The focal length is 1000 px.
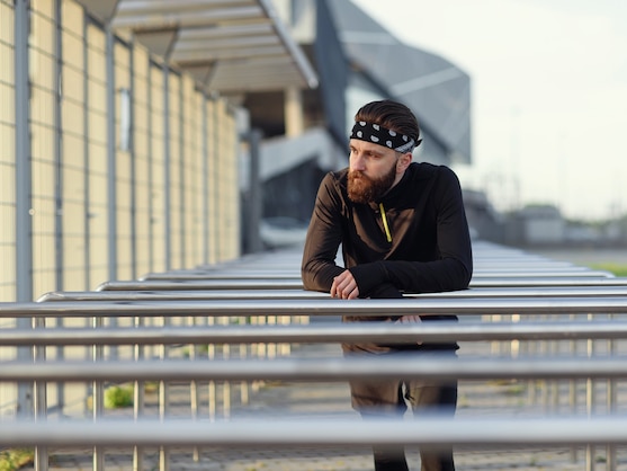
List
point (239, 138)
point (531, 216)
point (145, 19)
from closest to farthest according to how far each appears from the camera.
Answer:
point (145, 19) → point (239, 138) → point (531, 216)

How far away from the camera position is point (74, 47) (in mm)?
7922

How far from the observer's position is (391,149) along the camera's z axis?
11.3 feet

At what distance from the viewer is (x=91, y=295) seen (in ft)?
11.0

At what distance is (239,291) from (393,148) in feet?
2.63

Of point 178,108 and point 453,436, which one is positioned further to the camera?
point 178,108

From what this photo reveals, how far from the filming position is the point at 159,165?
11.3 meters

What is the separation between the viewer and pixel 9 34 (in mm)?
6344

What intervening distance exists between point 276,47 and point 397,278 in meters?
8.69

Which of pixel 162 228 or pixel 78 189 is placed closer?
pixel 78 189

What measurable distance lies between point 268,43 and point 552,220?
57.2 meters

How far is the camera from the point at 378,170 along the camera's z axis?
345 cm

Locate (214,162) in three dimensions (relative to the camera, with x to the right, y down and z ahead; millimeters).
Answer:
(-1481, -1086, 14932)

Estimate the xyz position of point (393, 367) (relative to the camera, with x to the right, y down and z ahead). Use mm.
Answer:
(140, 231, 1749)

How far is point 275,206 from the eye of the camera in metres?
38.1

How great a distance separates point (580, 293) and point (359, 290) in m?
0.73

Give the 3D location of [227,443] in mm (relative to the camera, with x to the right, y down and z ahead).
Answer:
(-127, 309, 1487)

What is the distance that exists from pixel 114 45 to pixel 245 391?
138 inches

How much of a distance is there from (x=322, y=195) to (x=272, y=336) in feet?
4.69

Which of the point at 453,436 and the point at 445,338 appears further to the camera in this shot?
the point at 445,338

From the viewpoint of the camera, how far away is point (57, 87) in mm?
7434

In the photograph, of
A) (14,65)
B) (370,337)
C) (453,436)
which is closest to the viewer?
(453,436)

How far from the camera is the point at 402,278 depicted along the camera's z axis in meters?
3.41
